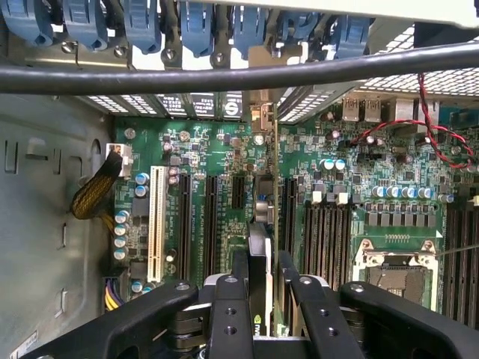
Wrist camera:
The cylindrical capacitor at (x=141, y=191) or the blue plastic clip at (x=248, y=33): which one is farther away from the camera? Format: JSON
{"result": "cylindrical capacitor"}

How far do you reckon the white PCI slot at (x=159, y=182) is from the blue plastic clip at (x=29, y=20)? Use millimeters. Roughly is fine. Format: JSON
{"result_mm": 130}

